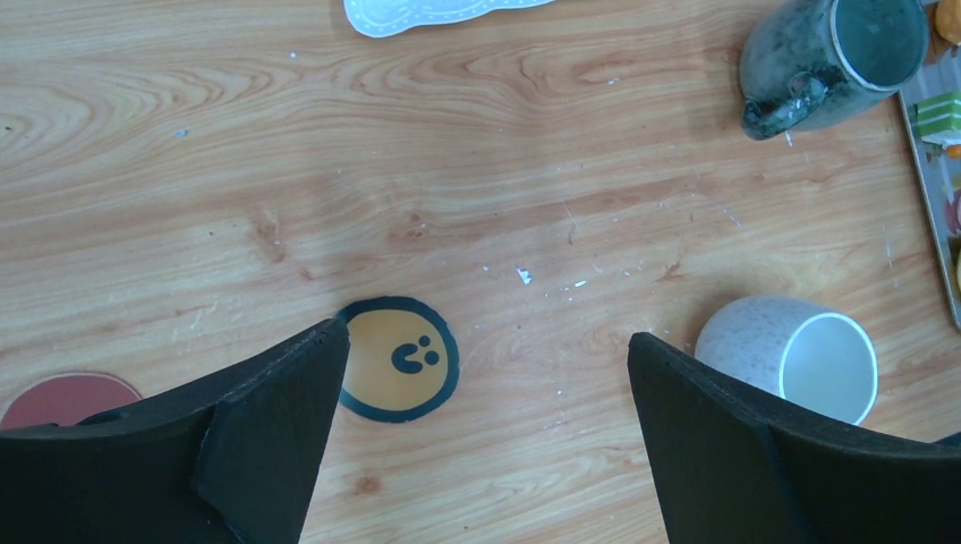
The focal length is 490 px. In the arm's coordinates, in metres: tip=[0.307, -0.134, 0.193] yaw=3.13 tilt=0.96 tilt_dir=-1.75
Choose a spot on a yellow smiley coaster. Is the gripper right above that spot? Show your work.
Yellow smiley coaster: at (400, 358)
Spot straight below the gripper: (426, 322)
Offset right in the picture: about -0.016 m
Offset up in the picture: about -0.024 m
Picture right, in the arm's axes = (cos(yaw), sin(yaw)) = (cos(3.13), sin(3.13)) = (-1.000, 0.012)
Picture up, in the arm's axes = (-sin(yaw), cos(yaw)) = (-0.012, -1.000)
Move = offset right * picture right + offset up * picture up = -0.016 * (-1.000, 0.012) + (-0.024) * (-0.012, -1.000) = (0.016, 0.024) m
New position = tip + move = (0.307, -0.134) + (0.016, 0.024) = (0.323, -0.110) m
Length of the move = sqrt(0.016^2 + 0.024^2) = 0.029 m
Lined up (within 0.02 m)? 0.029 >= 0.02, so no
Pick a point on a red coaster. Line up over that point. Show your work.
Red coaster: at (61, 397)
Spot straight below the gripper: (426, 322)
Offset right in the picture: about -0.207 m
Offset up in the picture: about -0.046 m
Picture right, in the arm's axes = (cos(yaw), sin(yaw)) = (cos(3.13), sin(3.13)) = (-1.000, 0.012)
Picture up, in the arm's axes = (-sin(yaw), cos(yaw)) = (-0.012, -1.000)
Move = offset right * picture right + offset up * picture up = -0.207 * (-1.000, 0.012) + (-0.046) * (-0.012, -1.000) = (0.208, 0.044) m
New position = tip + move = (0.307, -0.134) + (0.208, 0.044) = (0.515, -0.090) m
Length of the move = sqrt(0.208^2 + 0.044^2) = 0.213 m
Lined up before the move (within 0.02 m)? 0.213 >= 0.02, so no
